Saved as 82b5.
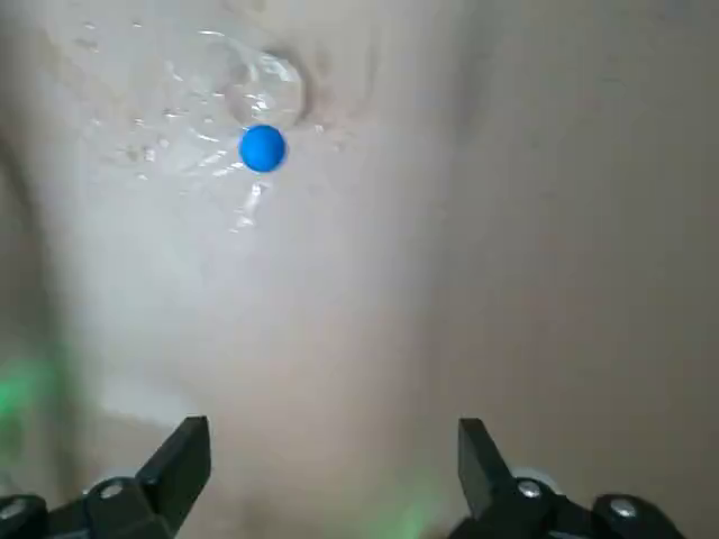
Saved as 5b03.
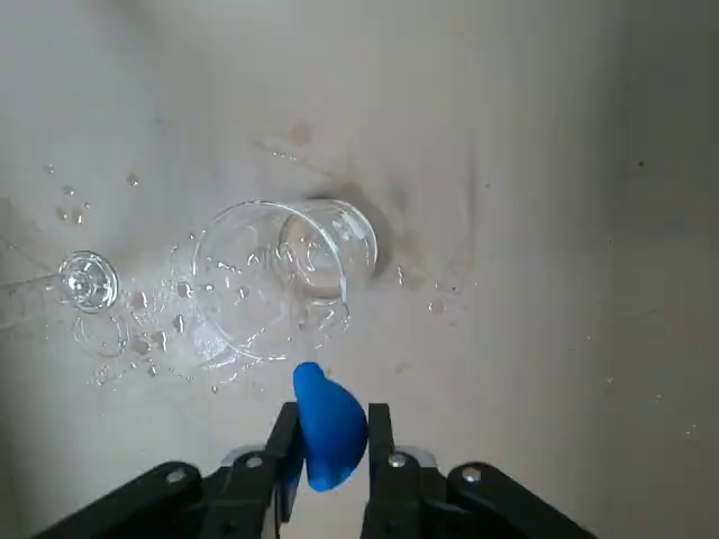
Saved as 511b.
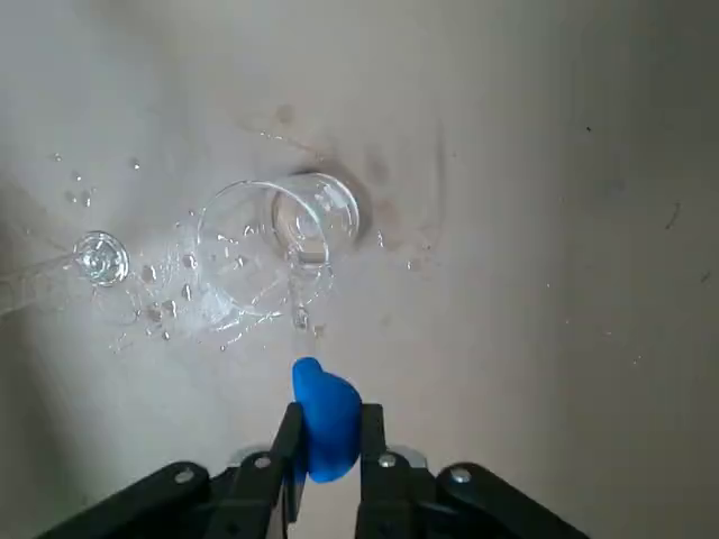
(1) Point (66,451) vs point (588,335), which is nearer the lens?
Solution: point (588,335)
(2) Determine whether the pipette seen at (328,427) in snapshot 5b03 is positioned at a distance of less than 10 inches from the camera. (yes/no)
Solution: yes
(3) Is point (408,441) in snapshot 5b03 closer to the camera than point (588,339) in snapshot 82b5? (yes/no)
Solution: yes
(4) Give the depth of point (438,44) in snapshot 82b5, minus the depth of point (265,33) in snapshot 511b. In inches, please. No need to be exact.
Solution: 3
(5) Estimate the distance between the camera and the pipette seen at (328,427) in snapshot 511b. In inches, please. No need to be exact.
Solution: 5
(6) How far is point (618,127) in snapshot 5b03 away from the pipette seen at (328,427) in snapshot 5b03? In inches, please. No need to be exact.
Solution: 11
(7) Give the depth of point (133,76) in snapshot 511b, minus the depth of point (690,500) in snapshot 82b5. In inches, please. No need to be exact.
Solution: -5
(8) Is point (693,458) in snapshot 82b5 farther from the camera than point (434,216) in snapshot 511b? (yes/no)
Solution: yes
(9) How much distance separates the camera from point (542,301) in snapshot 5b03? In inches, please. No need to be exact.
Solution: 13
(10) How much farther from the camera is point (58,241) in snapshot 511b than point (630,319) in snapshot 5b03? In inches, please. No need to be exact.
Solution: 5
